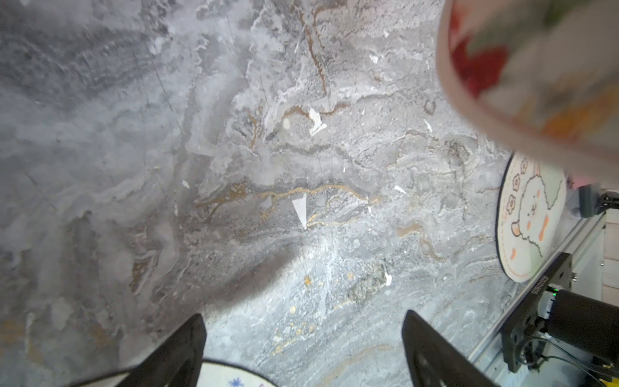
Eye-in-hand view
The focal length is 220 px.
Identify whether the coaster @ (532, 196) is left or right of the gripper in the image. right
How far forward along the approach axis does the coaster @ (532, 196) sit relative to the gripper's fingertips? roughly 176 mm
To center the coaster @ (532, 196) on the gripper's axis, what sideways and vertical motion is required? right 281 mm, down 32 mm
